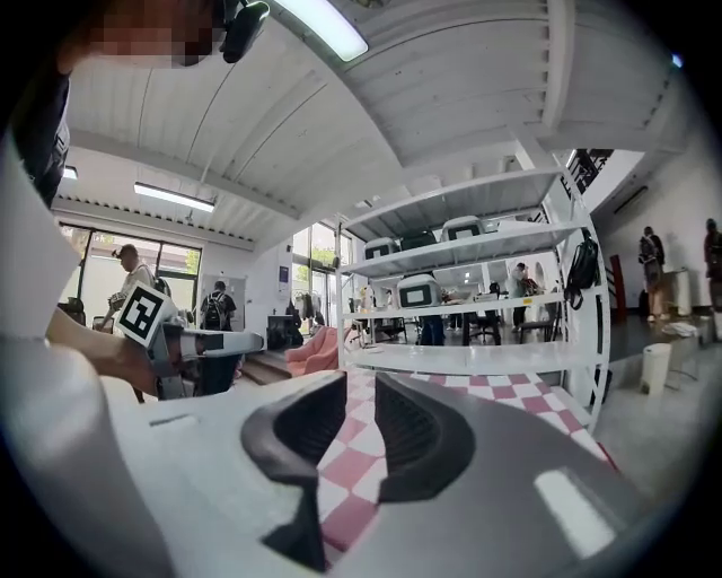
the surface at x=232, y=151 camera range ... 1.50 metres
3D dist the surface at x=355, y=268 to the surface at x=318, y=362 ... 1.16 metres
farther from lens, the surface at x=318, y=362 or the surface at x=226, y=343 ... The surface at x=318, y=362
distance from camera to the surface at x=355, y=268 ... 1.51 metres
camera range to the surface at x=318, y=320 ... 5.83 metres
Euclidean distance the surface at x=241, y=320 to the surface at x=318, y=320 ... 2.70 metres
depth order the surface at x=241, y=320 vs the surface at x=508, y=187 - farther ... The surface at x=241, y=320
